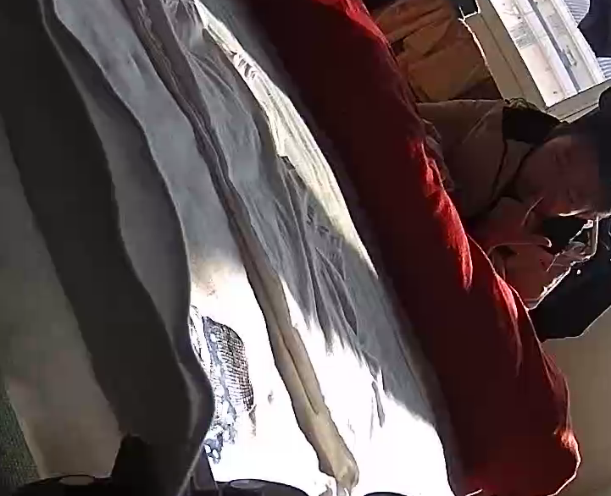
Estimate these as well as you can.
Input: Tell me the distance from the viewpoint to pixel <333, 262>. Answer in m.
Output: 0.576 m.
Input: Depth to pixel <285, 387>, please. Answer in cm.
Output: 36.5 cm.
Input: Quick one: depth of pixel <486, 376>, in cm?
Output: 86.5 cm.
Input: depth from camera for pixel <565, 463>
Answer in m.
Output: 0.884 m.
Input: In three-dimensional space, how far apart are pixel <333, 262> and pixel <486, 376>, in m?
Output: 0.406 m.
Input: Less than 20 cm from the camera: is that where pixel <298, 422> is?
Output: No.
